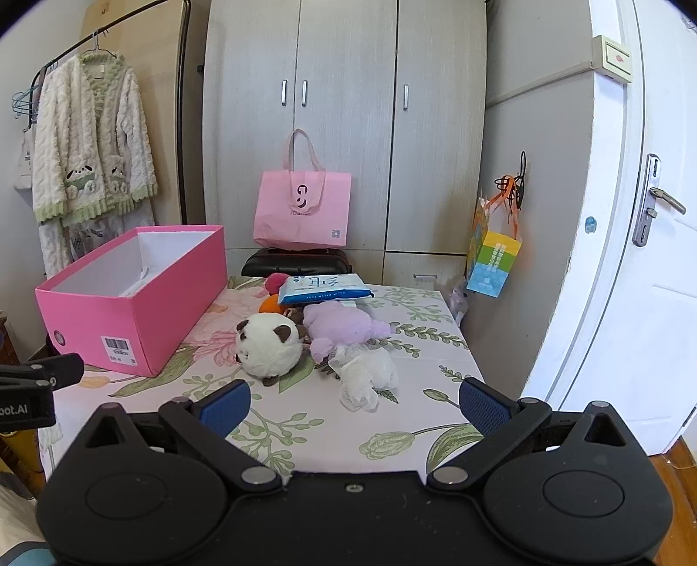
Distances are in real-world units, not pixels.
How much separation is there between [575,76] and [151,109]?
4.882 feet

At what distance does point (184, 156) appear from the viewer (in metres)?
1.146

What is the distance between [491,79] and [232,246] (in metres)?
1.238

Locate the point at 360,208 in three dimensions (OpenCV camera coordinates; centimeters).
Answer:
(2.5, -36.7, 115.6)

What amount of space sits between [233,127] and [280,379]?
1.023 meters

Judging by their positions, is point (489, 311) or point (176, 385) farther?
point (489, 311)

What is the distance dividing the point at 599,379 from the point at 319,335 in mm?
804

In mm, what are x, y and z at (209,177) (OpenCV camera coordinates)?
(-541, -492, 1065)

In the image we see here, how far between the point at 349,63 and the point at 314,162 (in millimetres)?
397

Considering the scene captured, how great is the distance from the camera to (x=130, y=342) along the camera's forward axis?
305mm

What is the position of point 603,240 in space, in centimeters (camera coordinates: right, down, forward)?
(54.1, -14.8, 53.9)

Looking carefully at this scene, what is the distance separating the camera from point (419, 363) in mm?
403

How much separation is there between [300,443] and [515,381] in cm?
72.1

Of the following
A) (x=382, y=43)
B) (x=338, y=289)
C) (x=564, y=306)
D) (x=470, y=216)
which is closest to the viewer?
(x=338, y=289)

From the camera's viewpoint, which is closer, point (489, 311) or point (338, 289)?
point (338, 289)

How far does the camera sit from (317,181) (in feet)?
3.365

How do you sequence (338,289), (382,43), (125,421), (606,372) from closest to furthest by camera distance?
(125,421)
(338,289)
(606,372)
(382,43)

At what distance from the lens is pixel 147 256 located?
549 millimetres

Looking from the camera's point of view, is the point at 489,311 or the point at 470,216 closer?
the point at 489,311

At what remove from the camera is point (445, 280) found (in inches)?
51.60

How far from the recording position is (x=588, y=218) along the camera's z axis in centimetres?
52.9

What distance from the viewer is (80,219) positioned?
77.9cm

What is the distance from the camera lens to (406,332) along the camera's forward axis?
46.6 cm
